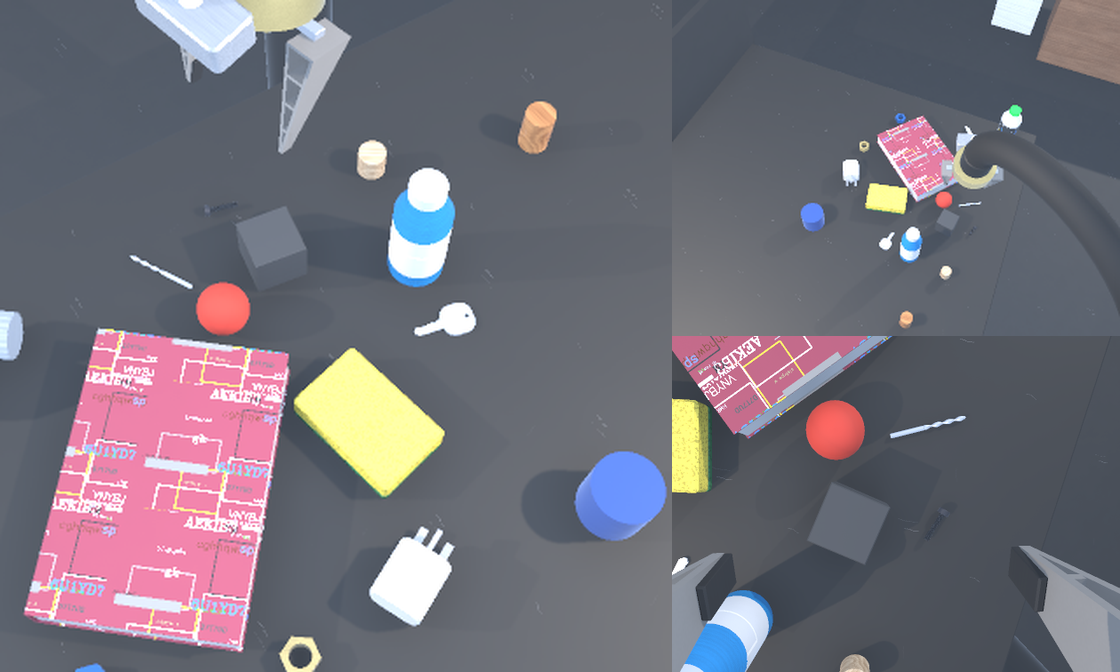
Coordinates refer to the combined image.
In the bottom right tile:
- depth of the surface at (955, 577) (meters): 0.319
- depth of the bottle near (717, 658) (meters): 0.213
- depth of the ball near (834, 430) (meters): 0.259
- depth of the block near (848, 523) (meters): 0.263
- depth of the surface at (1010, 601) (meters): 0.324
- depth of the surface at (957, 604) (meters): 0.321
